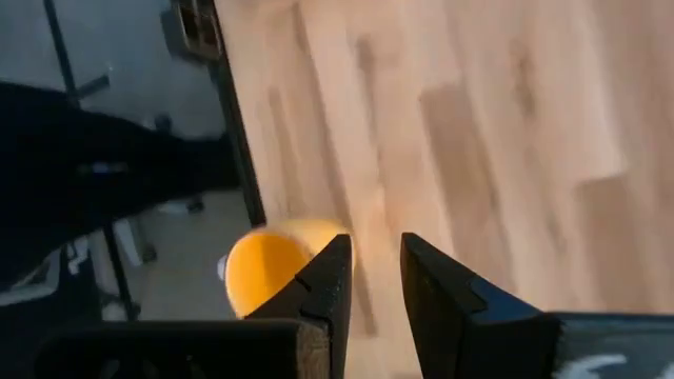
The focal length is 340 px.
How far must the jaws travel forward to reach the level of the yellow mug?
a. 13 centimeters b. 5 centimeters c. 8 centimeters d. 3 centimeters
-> a.
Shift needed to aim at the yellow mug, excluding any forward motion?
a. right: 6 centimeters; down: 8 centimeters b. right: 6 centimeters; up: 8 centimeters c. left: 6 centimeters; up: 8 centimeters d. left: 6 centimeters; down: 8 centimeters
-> d.
